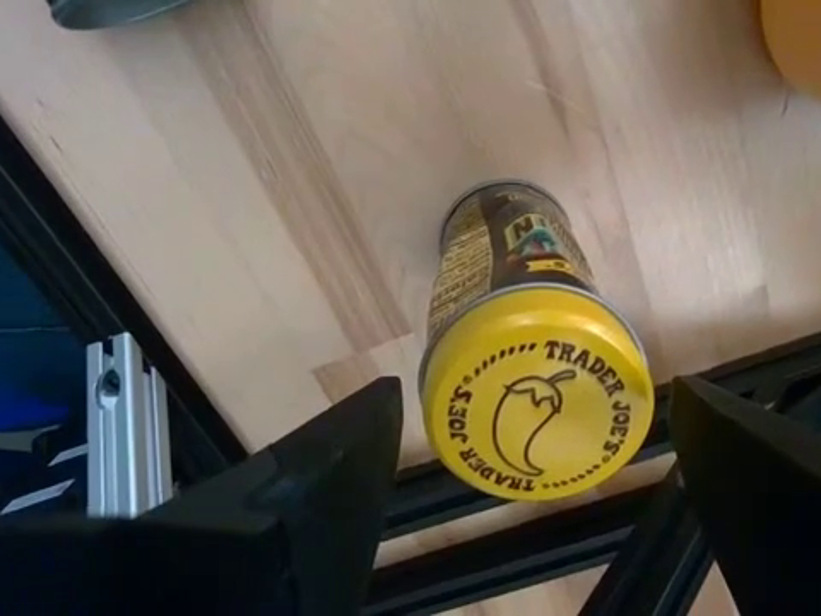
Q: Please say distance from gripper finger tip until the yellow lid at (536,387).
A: 0.4 centimeters
